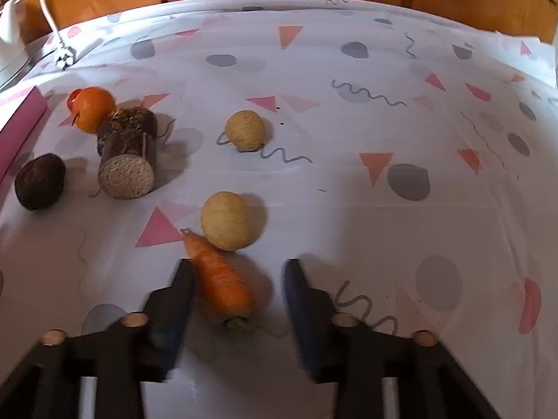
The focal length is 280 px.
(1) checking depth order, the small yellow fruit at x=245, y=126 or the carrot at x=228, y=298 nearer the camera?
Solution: The carrot
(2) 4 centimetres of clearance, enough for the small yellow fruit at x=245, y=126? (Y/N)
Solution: Y
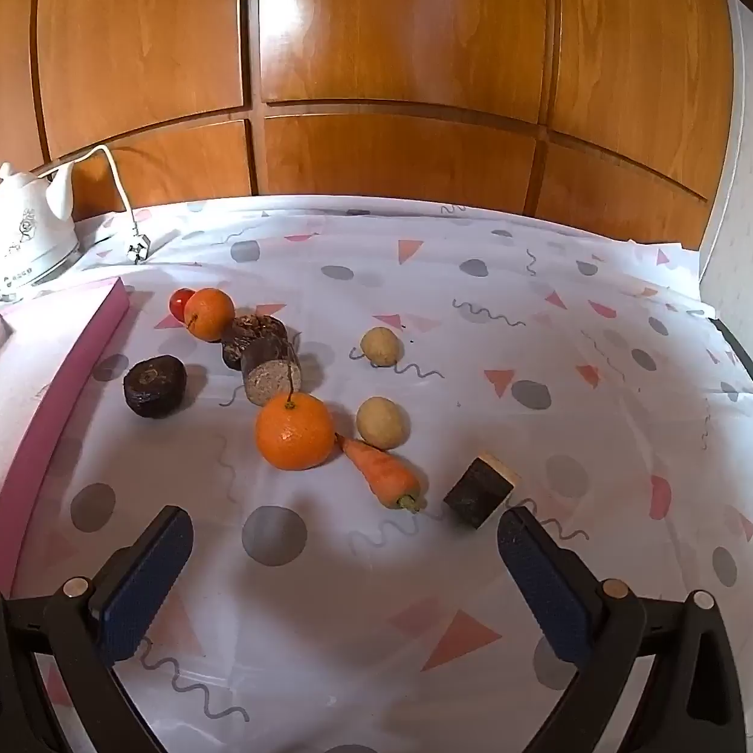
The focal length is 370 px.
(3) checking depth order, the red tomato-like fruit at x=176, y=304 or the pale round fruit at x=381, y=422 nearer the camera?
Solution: The pale round fruit
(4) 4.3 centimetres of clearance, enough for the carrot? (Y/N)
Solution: Y
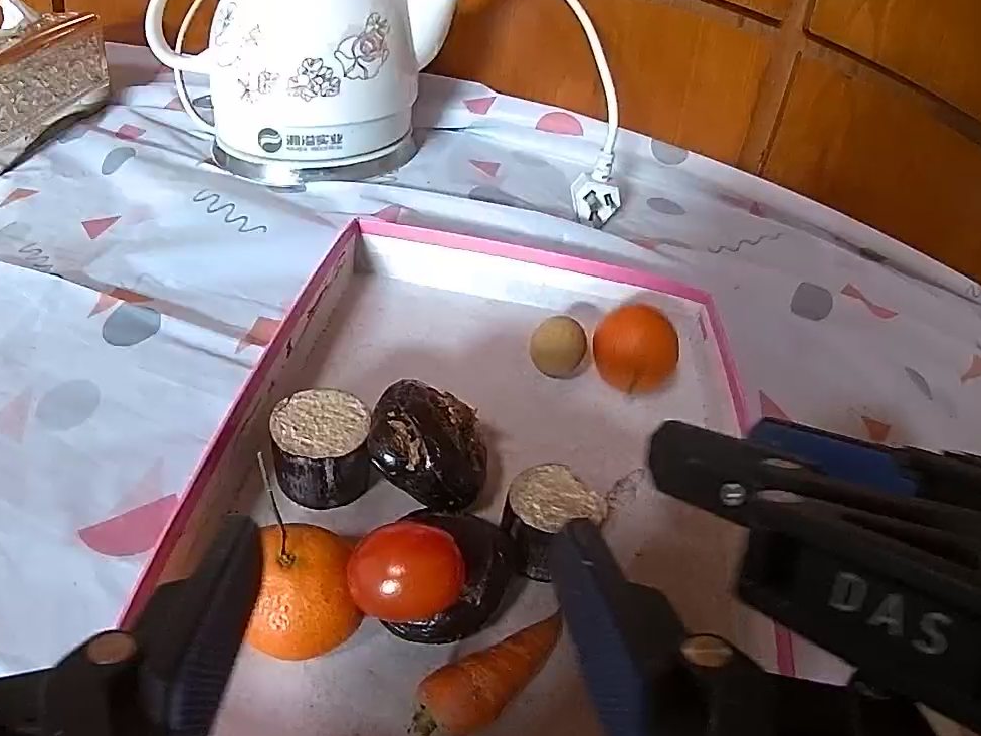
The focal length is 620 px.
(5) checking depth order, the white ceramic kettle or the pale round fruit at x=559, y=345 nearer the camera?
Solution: The pale round fruit
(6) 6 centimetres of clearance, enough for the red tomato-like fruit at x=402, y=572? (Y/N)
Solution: Y
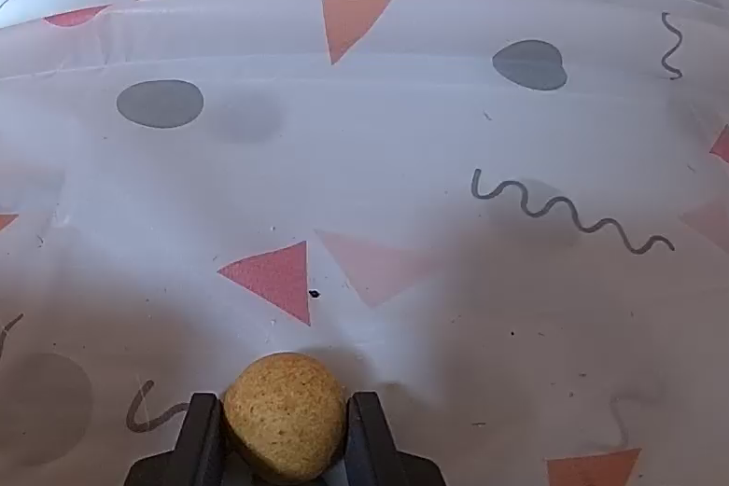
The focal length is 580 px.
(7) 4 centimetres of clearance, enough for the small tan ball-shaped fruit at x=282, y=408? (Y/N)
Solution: Y
